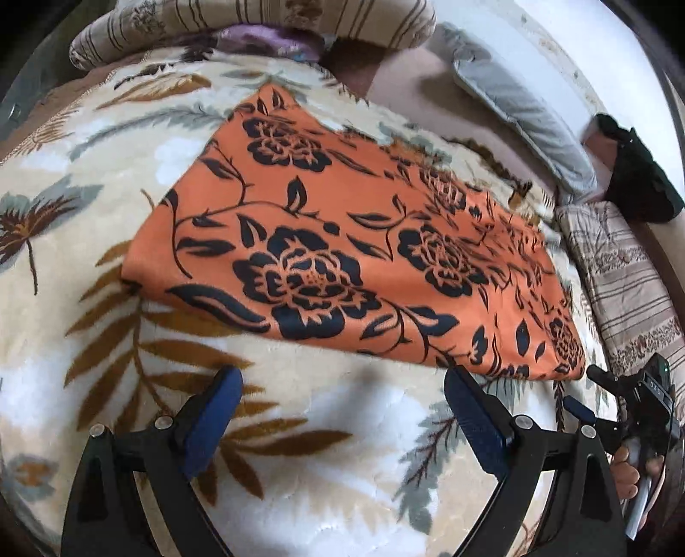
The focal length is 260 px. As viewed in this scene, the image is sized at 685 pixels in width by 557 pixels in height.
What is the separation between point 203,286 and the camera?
0.11 metres

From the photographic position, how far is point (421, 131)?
445 millimetres

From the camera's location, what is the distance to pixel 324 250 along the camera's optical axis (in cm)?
14.9

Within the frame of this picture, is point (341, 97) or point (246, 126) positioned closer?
point (246, 126)

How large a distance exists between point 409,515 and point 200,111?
38.8cm

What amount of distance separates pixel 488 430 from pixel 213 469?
0.354ft

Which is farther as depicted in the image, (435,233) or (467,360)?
(435,233)

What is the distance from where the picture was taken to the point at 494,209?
307 millimetres

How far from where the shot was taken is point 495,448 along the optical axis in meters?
0.06

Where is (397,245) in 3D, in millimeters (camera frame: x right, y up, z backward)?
(37, 33, -171)

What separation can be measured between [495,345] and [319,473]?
0.15 m

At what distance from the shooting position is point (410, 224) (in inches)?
7.29

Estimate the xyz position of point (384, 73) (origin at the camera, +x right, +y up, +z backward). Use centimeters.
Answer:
(8.9, 46.0, -39.6)

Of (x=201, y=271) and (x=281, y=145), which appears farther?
(x=281, y=145)

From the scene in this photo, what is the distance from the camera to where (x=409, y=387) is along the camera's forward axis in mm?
147

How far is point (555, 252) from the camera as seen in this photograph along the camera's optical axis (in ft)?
1.51

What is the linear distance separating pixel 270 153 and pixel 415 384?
18.7 centimetres
